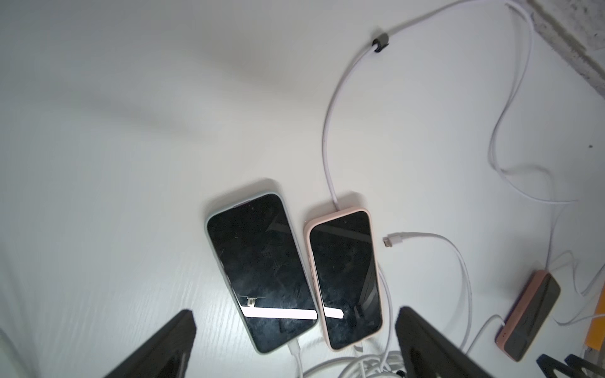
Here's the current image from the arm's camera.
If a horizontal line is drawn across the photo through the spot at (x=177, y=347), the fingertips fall above it.
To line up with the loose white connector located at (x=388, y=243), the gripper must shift right.
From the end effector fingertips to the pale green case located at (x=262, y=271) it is 12.0 centimetres.
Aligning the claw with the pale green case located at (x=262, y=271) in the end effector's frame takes 3.5 centimetres left and 6.8 centimetres down.
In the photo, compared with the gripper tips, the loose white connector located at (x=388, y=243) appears higher.
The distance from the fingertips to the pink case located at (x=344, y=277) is 15.5 centimetres.
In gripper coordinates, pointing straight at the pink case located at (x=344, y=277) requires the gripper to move down.
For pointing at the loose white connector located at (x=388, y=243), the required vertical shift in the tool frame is down.
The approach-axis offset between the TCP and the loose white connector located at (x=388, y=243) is 14.5 centimetres.
